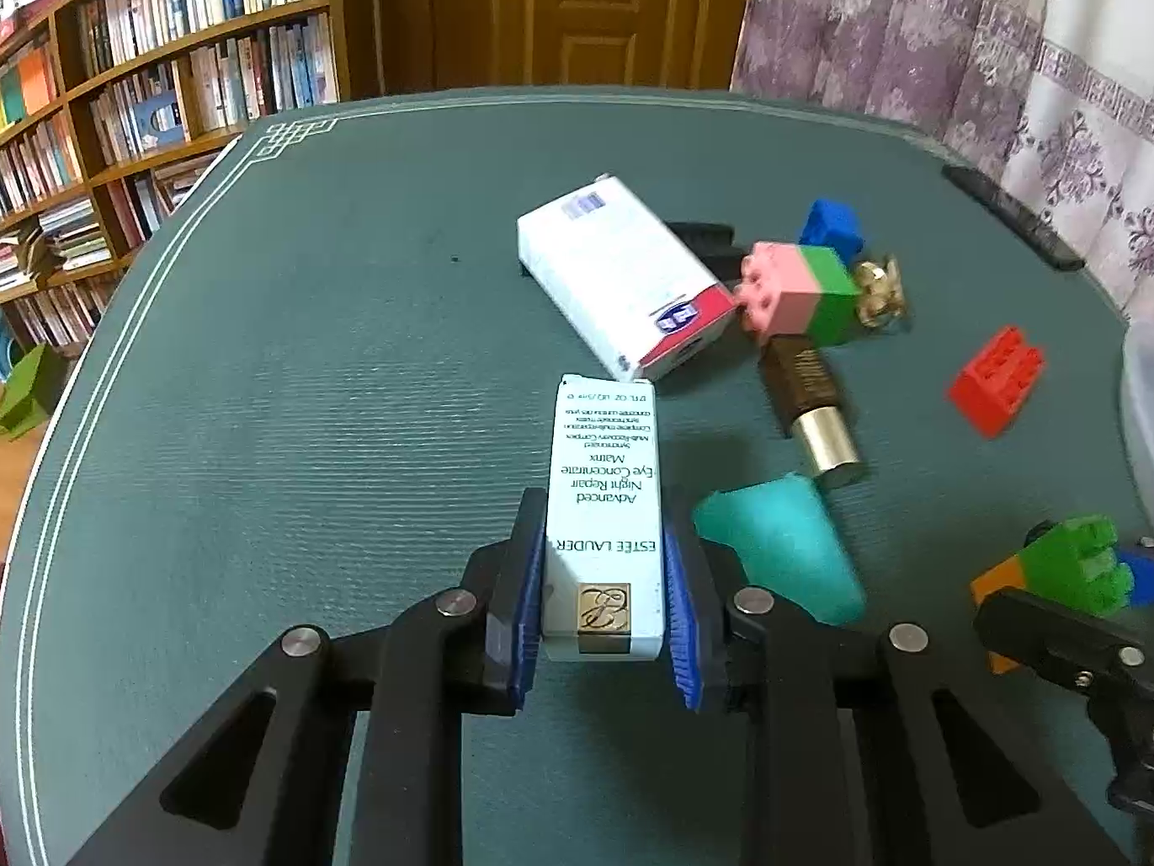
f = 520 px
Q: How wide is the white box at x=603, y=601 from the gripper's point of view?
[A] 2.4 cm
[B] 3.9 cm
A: A
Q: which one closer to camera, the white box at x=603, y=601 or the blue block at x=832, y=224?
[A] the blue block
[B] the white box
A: B
